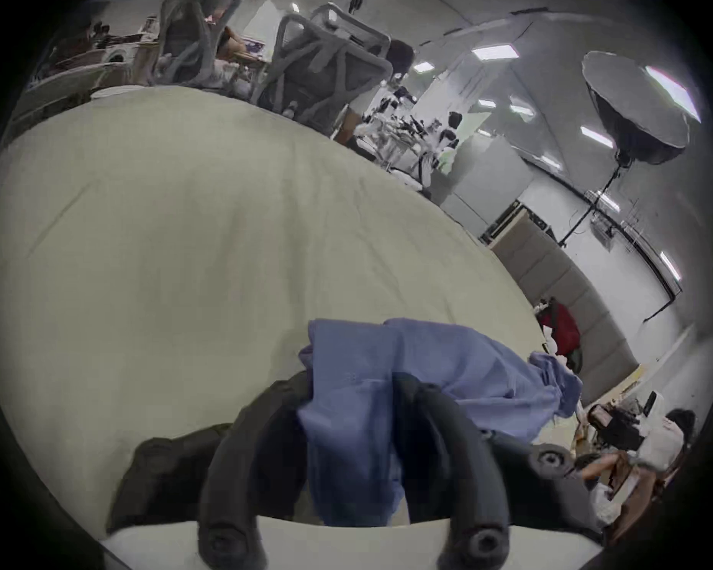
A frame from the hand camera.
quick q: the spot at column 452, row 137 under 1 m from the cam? No
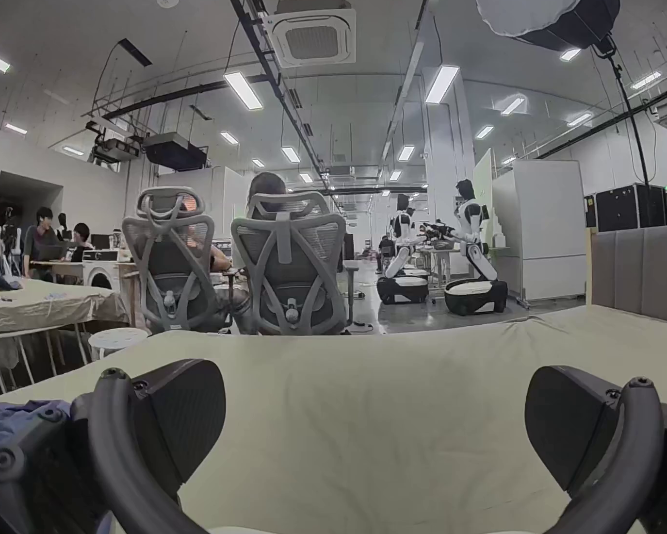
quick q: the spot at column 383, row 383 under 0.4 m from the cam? No
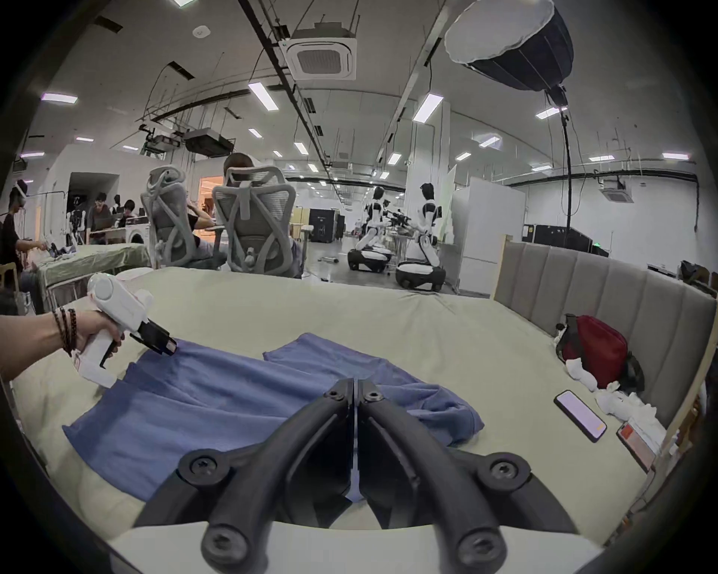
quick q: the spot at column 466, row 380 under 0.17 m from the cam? No
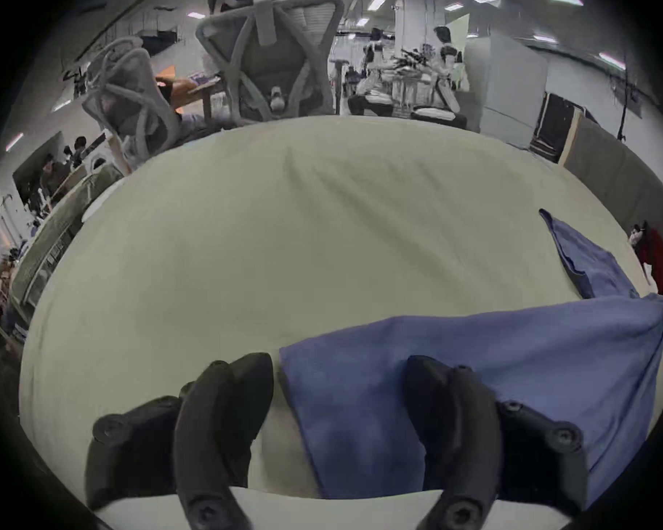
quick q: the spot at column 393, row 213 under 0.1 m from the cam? No
